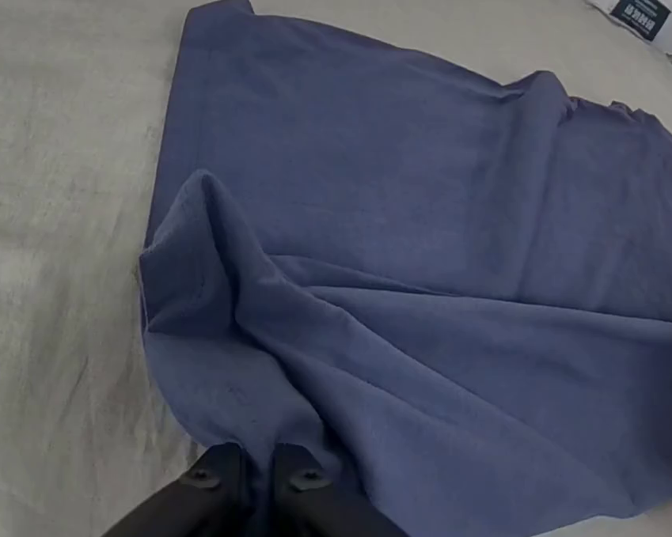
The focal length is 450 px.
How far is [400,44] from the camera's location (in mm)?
340

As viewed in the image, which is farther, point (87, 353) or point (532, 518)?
point (532, 518)

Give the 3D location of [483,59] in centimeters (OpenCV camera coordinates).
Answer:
(14.4, -19.2, 38.2)

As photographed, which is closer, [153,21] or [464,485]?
[464,485]

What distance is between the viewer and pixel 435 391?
0.184 m

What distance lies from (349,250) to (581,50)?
1.873 feet

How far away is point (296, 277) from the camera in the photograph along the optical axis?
0.637ft

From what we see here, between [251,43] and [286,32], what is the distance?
0.105 ft

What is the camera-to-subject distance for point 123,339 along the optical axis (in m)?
0.159

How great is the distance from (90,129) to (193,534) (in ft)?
0.668

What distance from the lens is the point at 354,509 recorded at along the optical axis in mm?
79

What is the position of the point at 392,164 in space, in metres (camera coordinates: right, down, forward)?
(0.034, -0.060, 0.257)

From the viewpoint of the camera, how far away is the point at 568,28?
0.592 m

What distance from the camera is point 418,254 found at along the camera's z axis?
9.06 inches

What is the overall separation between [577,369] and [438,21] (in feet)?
1.121

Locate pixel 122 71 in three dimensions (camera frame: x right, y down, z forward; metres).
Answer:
(-0.122, -0.117, 0.225)

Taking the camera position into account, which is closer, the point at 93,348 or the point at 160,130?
the point at 93,348

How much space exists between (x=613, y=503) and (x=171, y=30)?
396mm

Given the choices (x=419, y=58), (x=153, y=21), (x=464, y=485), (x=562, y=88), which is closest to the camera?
(x=464, y=485)

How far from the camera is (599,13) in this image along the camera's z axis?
2.681ft

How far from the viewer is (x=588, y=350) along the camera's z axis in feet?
0.777

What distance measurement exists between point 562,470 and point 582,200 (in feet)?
0.685

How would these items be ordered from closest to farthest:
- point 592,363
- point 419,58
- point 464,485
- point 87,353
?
point 87,353 < point 464,485 < point 592,363 < point 419,58
